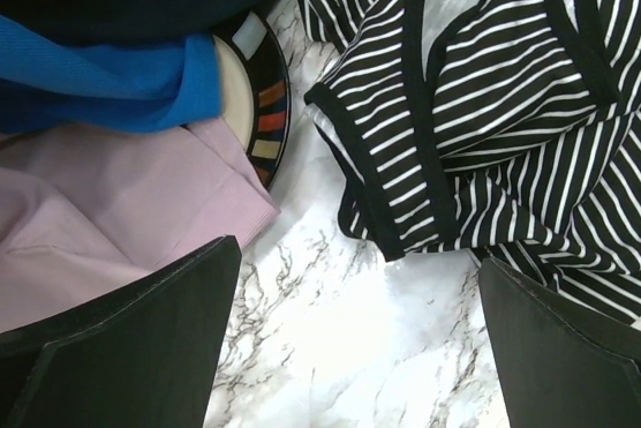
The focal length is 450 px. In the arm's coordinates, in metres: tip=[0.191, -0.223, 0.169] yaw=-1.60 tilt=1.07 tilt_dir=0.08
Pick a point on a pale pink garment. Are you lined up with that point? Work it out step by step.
Pale pink garment: pixel (104, 207)
Going straight down, the gripper lands at: (408, 281)
Offset right in the image ≈ -0.220 m
Offset up in the image ≈ 0.054 m
Image right, in the arm's axes = (cos(yaw), sin(yaw)) = (cos(-1.60), sin(-1.60)) = (-0.029, -1.000)
Image up, in the arm's axes = (-sin(yaw), cos(yaw)) = (1.000, -0.029)
Move = offset right × image right + offset up × image up = -0.220 × (-0.029, -1.000) + 0.054 × (1.000, -0.029) = (0.060, 0.218) m
Target = tip + move = (0.191, -0.223) + (0.060, 0.218) = (0.251, -0.005) m
Length of the move = √(0.060² + 0.218²) = 0.226 m
Lined up (within 0.02 m)? 0.226 ≥ 0.02, so no
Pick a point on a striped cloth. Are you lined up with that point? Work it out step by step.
Striped cloth: pixel (521, 148)
Going straight down, the gripper lands at: (408, 281)
Offset right in the image ≈ 0.070 m
Offset up in the image ≈ 0.073 m
Image right, in the arm's axes = (cos(yaw), sin(yaw)) = (cos(-1.60), sin(-1.60)) = (-0.029, -1.000)
Image up, in the arm's axes = (-sin(yaw), cos(yaw)) = (1.000, -0.029)
Move = offset right × image right + offset up × image up = 0.070 × (-0.029, -1.000) + 0.073 × (1.000, -0.029) = (0.071, -0.072) m
Target = tip + move = (0.191, -0.223) + (0.071, -0.072) = (0.262, -0.295) m
Length of the move = √(0.071² + (-0.072)²) = 0.101 m
Lined up (within 0.02 m)? 0.101 ≥ 0.02, so no
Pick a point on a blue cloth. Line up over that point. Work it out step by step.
Blue cloth: pixel (157, 85)
Going straight down, the gripper lands at: (408, 281)
Offset right in the image ≈ -0.160 m
Offset up in the image ≈ 0.127 m
Image right, in the arm's axes = (cos(yaw), sin(yaw)) = (cos(-1.60), sin(-1.60)) = (-0.029, -1.000)
Image up, in the arm's axes = (-sin(yaw), cos(yaw)) = (1.000, -0.029)
Move = offset right × image right + offset up × image up = -0.160 × (-0.029, -1.000) + 0.127 × (1.000, -0.029) = (0.132, 0.156) m
Target = tip + move = (0.191, -0.223) + (0.132, 0.156) = (0.323, -0.067) m
Length of the move = √(0.132² + 0.156²) = 0.204 m
Lined up to begin with (within 0.02 m)? 0.204 ≥ 0.02, so no
